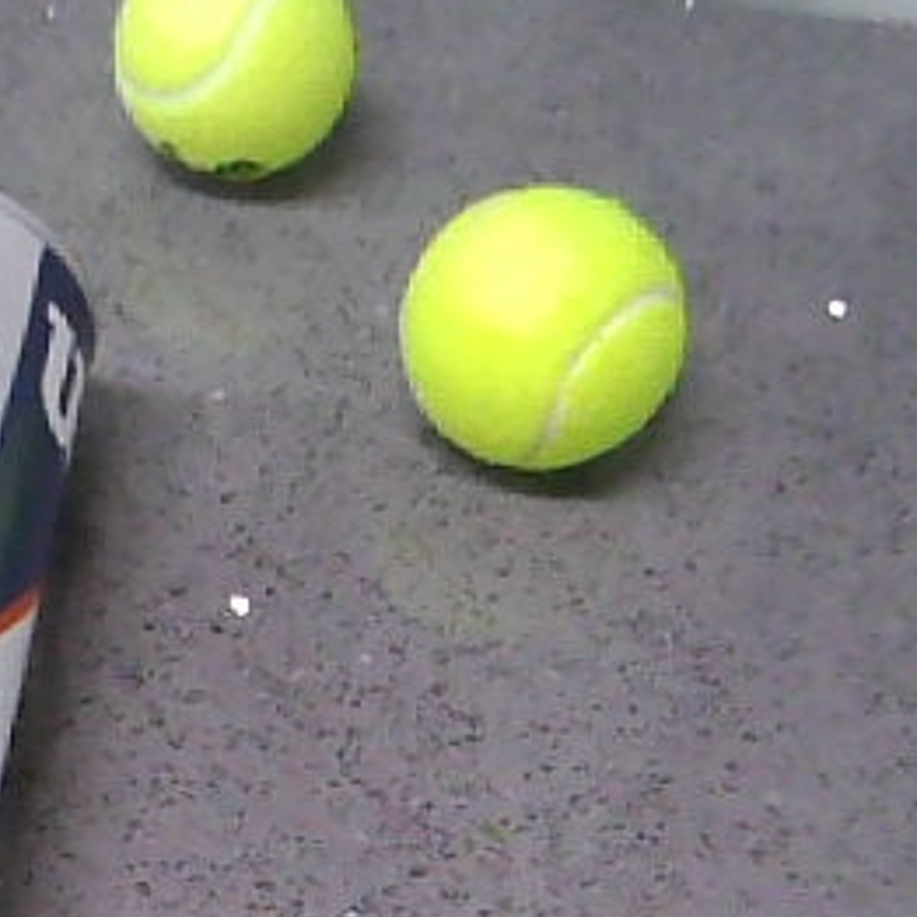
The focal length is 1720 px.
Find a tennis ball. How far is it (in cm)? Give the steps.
Location: (232, 36)
Edge pixels: (117, 54), (355, 54)
Size in the image = 355 - 117 = 238 px
Physical size ≈ 6.5 cm
Depth = focal length × physical size / size in the image = 1720 × 6.5 / 238 = 47.0 cm
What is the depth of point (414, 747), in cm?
37.5
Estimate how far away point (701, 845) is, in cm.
36.4
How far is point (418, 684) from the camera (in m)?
0.39
